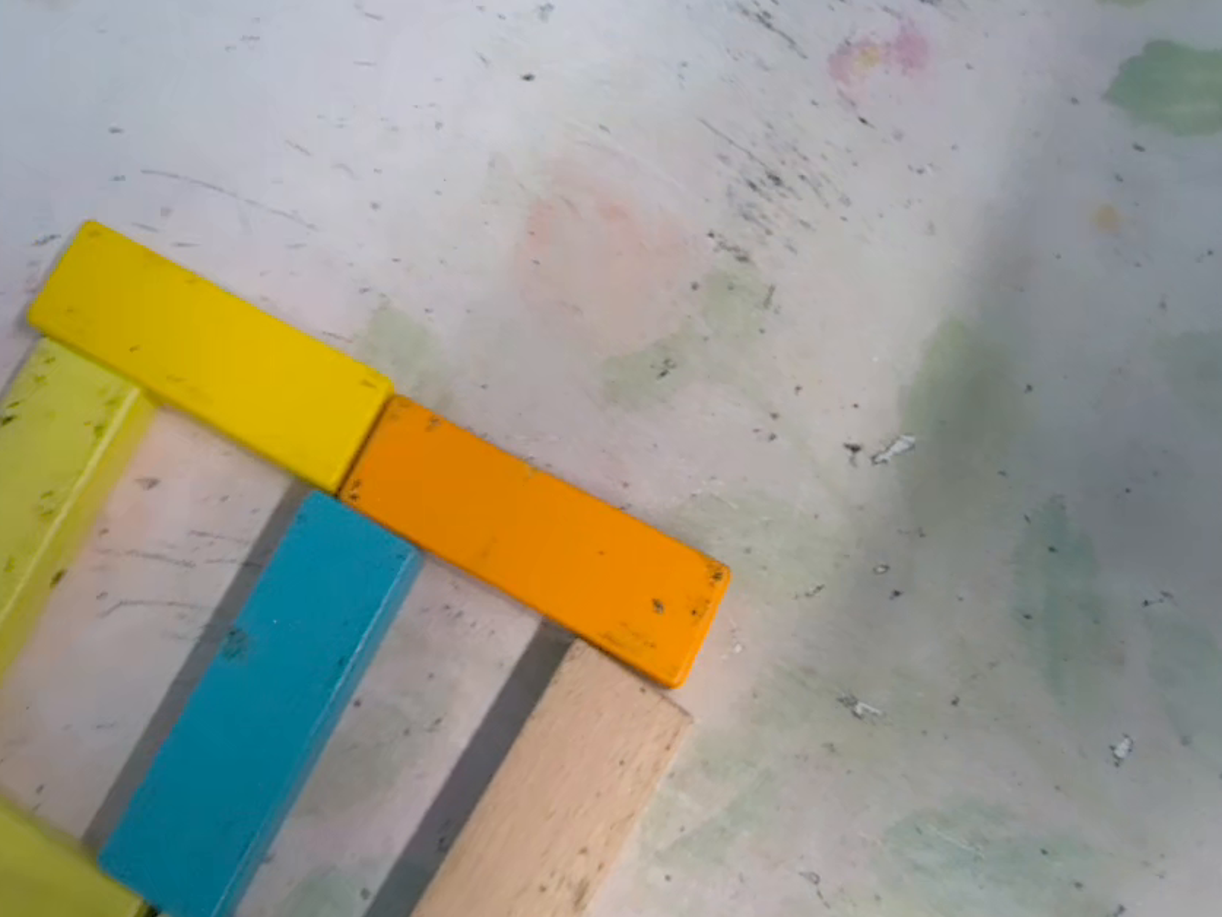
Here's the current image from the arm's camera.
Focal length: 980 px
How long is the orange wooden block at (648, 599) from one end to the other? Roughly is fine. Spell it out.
Three inches.

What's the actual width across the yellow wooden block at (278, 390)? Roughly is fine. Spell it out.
One inch.

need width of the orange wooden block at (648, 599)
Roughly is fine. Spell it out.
One inch.

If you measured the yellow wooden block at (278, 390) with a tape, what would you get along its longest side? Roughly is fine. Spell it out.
Four inches.

